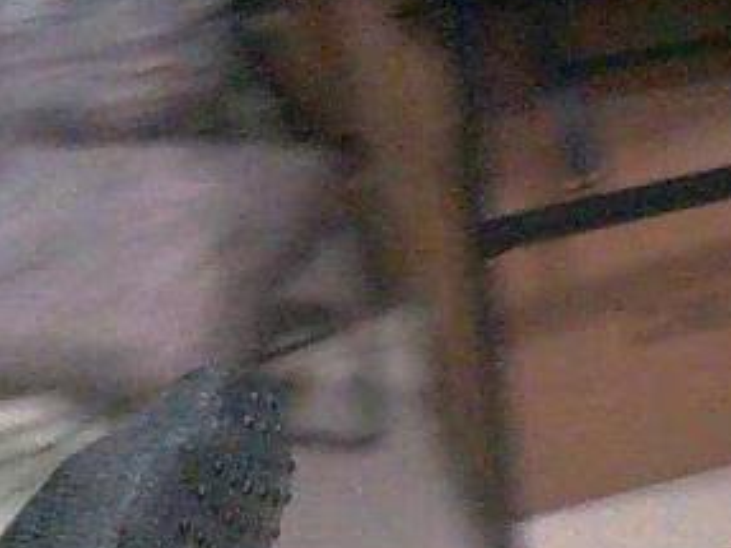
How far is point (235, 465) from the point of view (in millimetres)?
90

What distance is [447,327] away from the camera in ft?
3.52

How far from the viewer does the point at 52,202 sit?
1008mm

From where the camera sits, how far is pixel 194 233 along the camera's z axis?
3.070 feet

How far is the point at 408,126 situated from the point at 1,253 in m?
0.37

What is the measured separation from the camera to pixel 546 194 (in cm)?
85.2

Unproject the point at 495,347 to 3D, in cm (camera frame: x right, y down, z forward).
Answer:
(10.2, 5.8, 81.6)

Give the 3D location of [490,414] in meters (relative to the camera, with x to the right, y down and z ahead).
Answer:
(0.102, 0.115, 0.851)

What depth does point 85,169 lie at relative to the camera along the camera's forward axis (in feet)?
3.44

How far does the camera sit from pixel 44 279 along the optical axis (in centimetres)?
91.3

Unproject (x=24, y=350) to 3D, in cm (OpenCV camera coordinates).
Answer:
(-26.2, 6.1, 86.4)

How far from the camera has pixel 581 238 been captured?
944 millimetres

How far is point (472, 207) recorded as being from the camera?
2.519 ft
